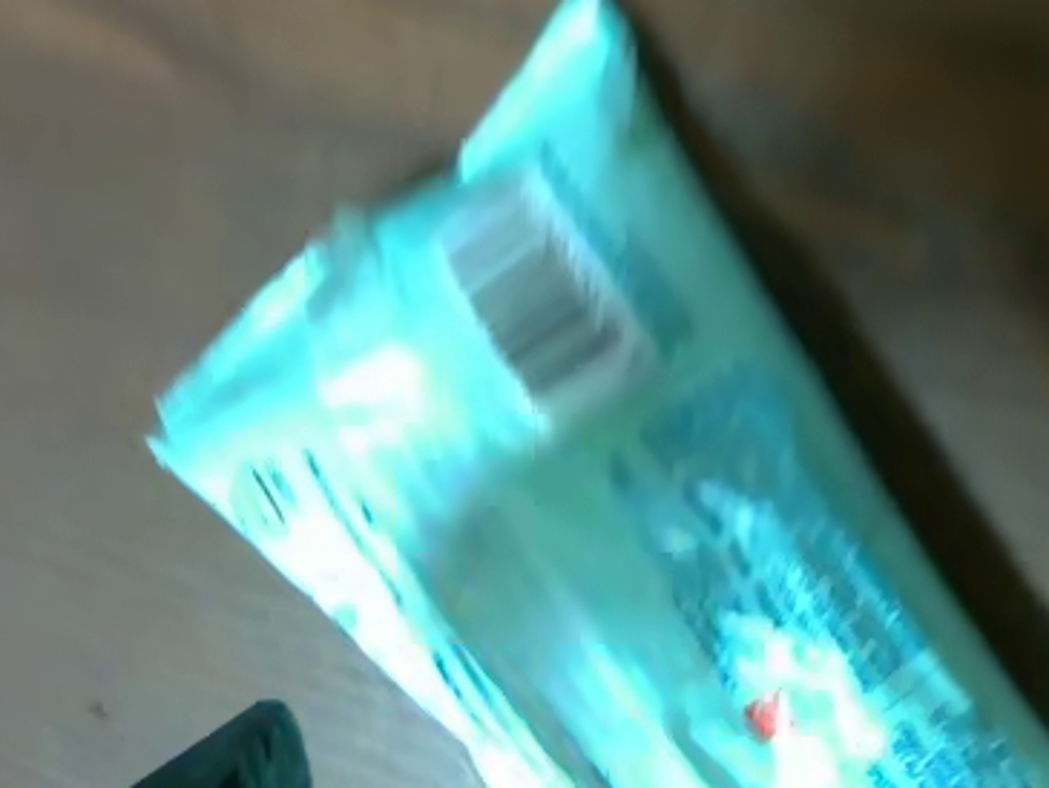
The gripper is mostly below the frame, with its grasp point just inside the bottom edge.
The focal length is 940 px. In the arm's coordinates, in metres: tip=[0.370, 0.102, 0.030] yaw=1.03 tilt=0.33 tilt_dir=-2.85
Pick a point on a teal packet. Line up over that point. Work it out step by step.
Teal packet: at (504, 421)
Spot straight below the gripper: (696, 691)
Error right in the picture: about -0.023 m
Error up in the picture: about 0.032 m
Picture right, in the arm's axes = (cos(yaw), sin(yaw)) = (cos(1.03), sin(1.03)) = (0.515, 0.857)
Picture up, in the arm's axes = (-sin(yaw), cos(yaw)) = (-0.857, 0.515)
Move = error right * picture right + error up * picture up = -0.023 * (0.515, 0.857) + 0.032 * (-0.857, 0.515) = (-0.039, -0.003) m
Goal = tip + move = (0.370, 0.102) + (-0.039, -0.003) = (0.331, 0.099) m
Distance to move = sqrt((-0.039)^2 + (-0.003)^2) = 0.039 m
Lined up already (within 0.02 m)? 0.039 >= 0.02, so no
